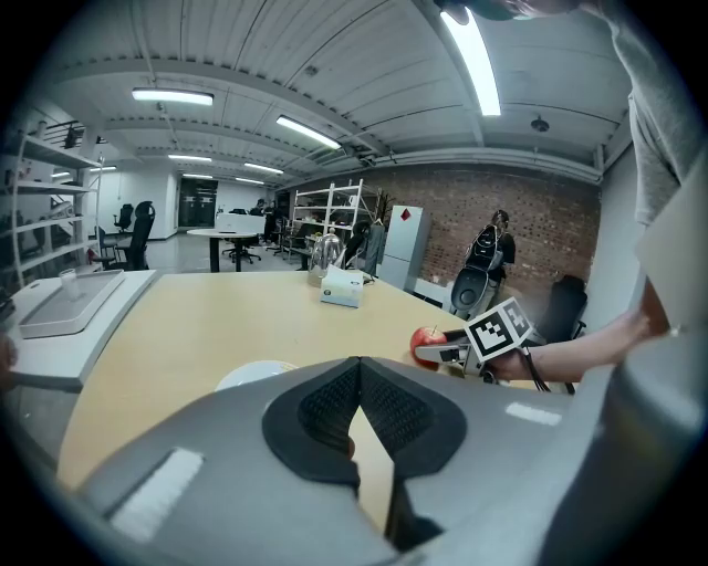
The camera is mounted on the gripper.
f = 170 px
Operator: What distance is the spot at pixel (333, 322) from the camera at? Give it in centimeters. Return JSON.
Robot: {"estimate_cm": 44}
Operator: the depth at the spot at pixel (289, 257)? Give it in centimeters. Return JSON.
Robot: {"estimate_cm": 388}
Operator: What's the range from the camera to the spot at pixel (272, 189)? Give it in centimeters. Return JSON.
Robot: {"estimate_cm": 528}
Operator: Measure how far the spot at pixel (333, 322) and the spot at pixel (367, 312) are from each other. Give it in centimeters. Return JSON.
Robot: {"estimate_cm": 13}
